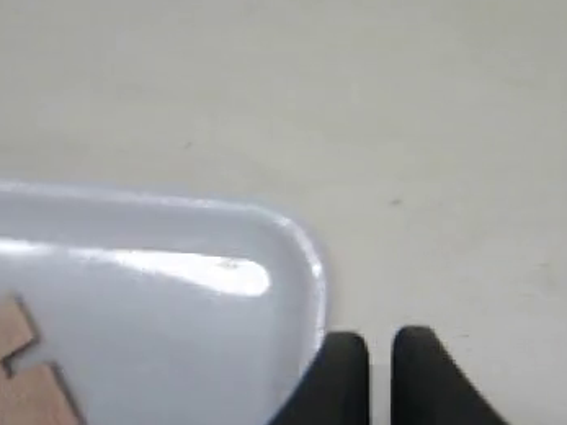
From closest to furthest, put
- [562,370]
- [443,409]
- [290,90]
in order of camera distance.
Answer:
1. [443,409]
2. [562,370]
3. [290,90]

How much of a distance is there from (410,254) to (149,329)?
0.303 feet

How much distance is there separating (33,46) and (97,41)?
0.023 m

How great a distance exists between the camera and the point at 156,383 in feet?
0.902

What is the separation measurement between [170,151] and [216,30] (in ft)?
0.155

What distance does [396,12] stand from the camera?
290 millimetres

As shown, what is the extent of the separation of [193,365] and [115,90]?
101mm

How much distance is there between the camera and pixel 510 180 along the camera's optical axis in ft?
0.909

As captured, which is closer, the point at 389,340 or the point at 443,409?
the point at 443,409

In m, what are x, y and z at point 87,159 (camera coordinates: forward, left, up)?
(0.290, 0.068, 0.019)

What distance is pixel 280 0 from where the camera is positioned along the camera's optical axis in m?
0.294

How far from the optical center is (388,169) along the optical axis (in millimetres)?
281

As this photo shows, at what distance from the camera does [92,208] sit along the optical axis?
0.285 m

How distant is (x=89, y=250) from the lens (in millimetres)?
284

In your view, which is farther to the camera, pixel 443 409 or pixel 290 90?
pixel 290 90

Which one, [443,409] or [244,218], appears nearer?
[443,409]

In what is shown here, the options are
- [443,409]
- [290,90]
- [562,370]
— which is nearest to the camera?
[443,409]

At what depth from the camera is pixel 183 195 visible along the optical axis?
0.281 m

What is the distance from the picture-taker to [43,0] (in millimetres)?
301

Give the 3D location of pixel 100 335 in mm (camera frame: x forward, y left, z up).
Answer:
(279, 61, -42)

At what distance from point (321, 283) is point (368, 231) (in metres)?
0.026

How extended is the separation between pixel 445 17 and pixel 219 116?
0.089m

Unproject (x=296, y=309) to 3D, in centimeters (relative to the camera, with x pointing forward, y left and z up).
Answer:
(27.2, -0.4, -3.3)
